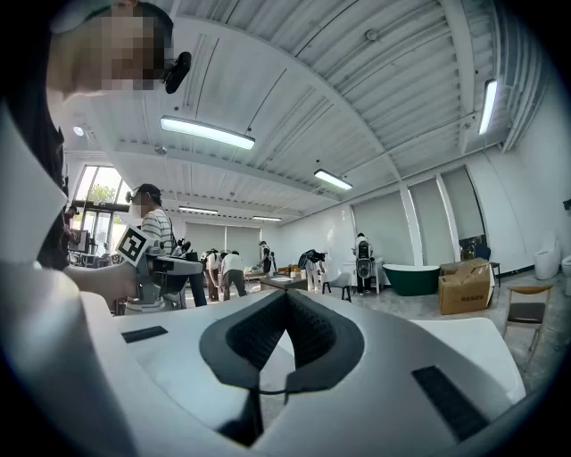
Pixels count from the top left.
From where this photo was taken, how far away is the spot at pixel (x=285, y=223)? 6345 millimetres
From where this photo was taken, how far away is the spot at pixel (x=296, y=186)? 3195 millimetres
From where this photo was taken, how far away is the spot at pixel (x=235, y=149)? 2059 millimetres
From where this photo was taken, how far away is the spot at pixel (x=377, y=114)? 1379 millimetres
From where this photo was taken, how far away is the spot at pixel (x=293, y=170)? 2812 millimetres
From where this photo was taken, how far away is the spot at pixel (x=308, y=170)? 2866 millimetres
